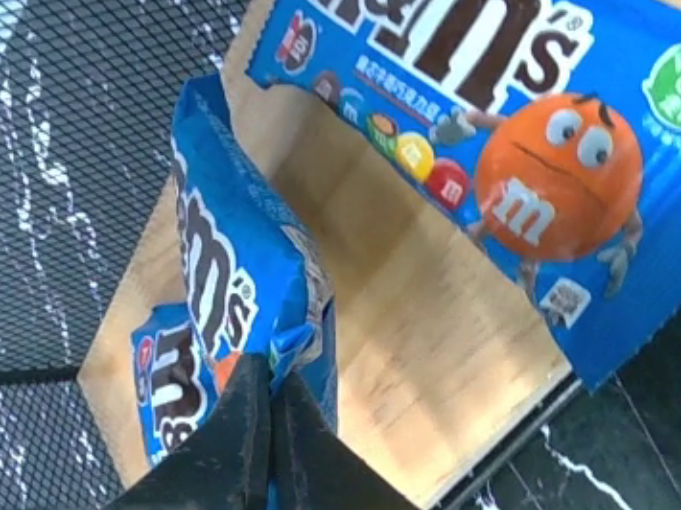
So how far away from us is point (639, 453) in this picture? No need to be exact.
Roughly 17 centimetres.
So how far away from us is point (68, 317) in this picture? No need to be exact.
Roughly 37 centimetres.
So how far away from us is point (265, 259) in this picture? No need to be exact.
Roughly 14 centimetres.
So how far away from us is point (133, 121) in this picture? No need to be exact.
Roughly 32 centimetres.
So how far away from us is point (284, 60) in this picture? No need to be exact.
Roughly 20 centimetres.
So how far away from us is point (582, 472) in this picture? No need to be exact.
Roughly 18 centimetres.
